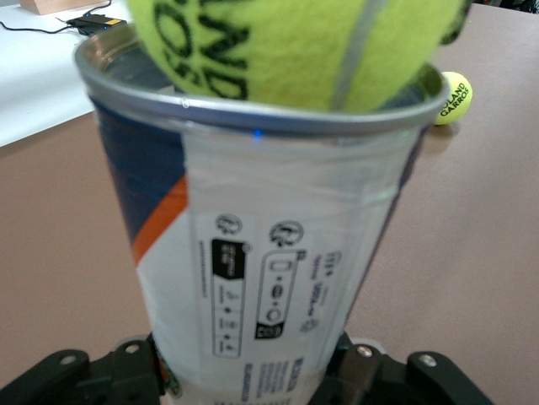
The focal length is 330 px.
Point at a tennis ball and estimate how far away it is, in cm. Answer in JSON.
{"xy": [326, 55], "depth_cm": 5.5}
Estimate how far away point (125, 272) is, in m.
0.271
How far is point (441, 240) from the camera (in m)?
0.301
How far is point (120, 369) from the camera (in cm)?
10.4
